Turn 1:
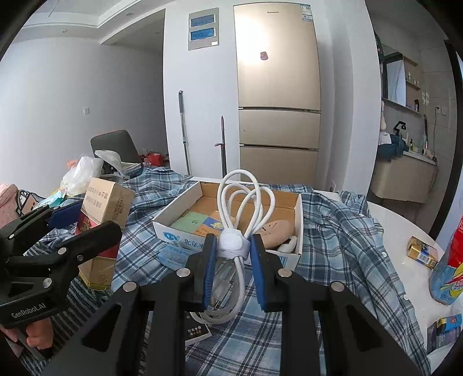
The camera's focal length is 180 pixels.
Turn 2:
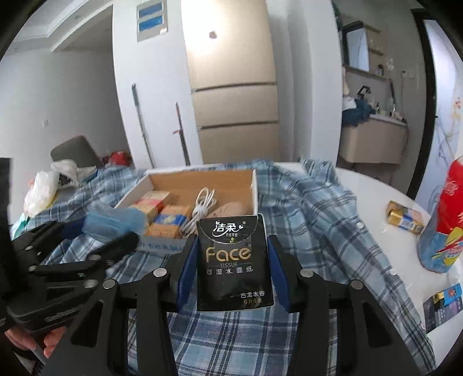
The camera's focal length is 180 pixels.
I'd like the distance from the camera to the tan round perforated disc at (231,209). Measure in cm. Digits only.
23.8
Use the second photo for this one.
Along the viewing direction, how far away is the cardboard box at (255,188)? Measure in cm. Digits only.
28.3
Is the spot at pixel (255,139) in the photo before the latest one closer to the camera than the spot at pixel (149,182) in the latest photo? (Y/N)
N.
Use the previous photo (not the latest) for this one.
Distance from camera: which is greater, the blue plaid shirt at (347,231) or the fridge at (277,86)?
fridge
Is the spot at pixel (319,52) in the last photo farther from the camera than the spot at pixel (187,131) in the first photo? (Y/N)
N.
